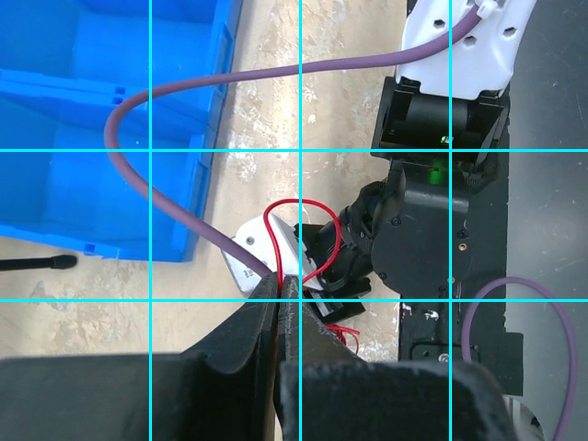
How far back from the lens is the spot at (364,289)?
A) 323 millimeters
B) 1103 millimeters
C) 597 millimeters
A)
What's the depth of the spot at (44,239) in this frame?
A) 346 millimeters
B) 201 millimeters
A)
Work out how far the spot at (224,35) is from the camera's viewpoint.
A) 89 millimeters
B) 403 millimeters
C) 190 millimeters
B)
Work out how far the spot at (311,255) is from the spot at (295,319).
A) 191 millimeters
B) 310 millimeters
A)
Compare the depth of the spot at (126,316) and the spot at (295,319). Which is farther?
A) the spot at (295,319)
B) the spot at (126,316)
B)
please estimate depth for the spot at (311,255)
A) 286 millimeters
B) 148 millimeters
A)
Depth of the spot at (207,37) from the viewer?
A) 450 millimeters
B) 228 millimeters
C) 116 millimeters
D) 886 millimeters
A)
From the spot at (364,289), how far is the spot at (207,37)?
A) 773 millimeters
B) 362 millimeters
B)
